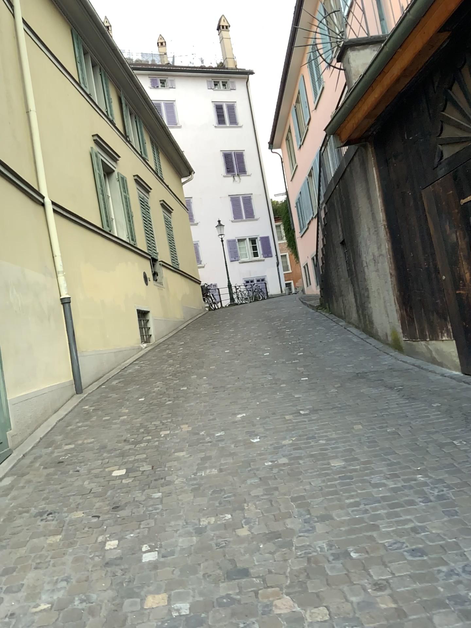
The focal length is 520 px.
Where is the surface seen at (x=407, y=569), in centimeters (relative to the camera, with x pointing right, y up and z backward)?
(78, -117, -239)

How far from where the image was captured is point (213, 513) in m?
3.22

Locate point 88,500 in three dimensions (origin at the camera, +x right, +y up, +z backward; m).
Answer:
(-1.04, -1.33, -3.69)

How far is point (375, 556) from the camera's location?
99.2 inches

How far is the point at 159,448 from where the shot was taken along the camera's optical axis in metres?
4.69

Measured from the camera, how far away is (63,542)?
10.1 feet

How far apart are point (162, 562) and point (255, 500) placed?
2.59 feet

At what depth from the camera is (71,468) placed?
4500 mm

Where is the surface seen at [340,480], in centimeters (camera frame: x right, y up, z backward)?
(69, -111, -345)

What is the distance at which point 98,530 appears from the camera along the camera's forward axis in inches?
126

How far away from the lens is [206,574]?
2.56m

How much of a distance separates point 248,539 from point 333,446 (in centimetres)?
147

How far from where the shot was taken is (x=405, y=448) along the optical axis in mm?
3859

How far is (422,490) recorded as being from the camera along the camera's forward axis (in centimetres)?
316
